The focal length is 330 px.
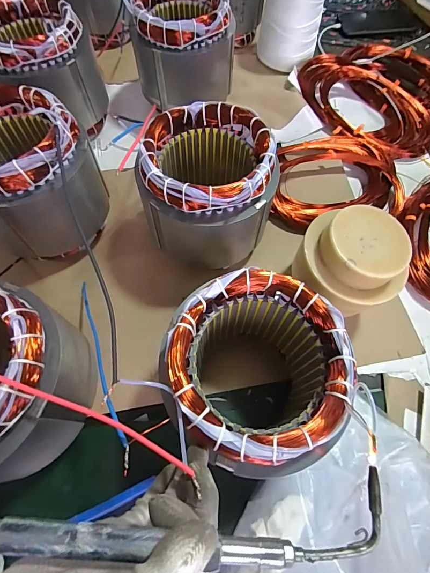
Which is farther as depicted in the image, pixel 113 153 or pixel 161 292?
pixel 113 153

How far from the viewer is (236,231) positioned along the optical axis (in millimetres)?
416

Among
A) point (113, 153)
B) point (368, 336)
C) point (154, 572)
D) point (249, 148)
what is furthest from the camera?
point (113, 153)

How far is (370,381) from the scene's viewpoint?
39.8 centimetres

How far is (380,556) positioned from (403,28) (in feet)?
3.032

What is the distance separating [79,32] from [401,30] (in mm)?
689

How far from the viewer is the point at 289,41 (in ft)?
1.894

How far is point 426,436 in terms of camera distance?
37.0 cm

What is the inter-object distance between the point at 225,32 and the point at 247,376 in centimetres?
48.4

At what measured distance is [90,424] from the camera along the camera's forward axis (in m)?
0.377

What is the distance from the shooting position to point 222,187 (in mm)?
303

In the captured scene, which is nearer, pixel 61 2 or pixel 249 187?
pixel 249 187

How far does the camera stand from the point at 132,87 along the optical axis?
621 mm

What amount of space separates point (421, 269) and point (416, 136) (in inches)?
9.90

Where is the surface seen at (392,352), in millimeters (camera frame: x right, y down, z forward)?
(219, 78, 414)

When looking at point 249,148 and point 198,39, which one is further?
point 198,39

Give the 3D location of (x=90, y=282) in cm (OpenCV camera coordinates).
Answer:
(-16.5, -0.8, 44.6)

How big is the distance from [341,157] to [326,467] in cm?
42.3

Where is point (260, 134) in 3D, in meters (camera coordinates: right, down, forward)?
(0.049, -0.163, 0.335)

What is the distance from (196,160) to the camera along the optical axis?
15.83 inches

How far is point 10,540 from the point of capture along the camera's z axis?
16.9cm

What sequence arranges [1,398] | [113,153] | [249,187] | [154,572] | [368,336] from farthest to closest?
[113,153]
[368,336]
[249,187]
[1,398]
[154,572]

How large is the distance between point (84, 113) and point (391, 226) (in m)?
0.464
